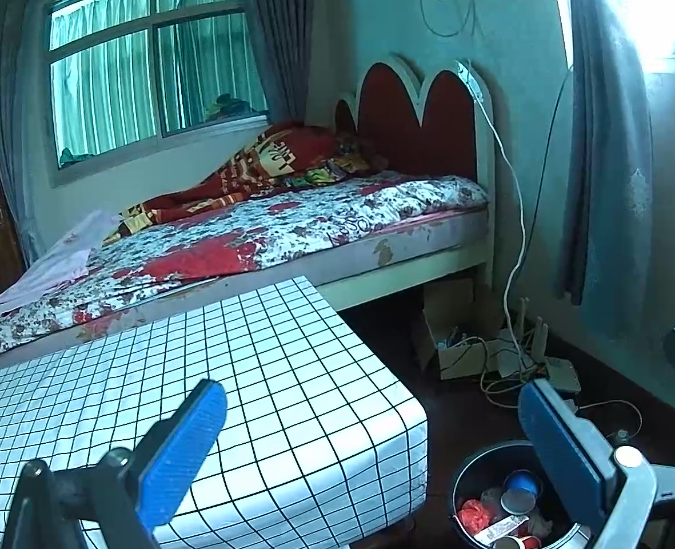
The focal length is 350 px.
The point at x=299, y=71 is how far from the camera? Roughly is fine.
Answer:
Roughly 203 cm.
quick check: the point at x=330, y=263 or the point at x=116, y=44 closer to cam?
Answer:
The point at x=330, y=263.
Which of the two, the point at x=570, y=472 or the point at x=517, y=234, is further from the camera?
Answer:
The point at x=517, y=234.
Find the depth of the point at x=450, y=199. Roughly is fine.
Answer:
Roughly 105 cm.
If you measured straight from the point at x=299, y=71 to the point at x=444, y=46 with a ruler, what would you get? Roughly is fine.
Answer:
Roughly 121 cm.
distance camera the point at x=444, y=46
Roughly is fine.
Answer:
Roughly 112 cm.
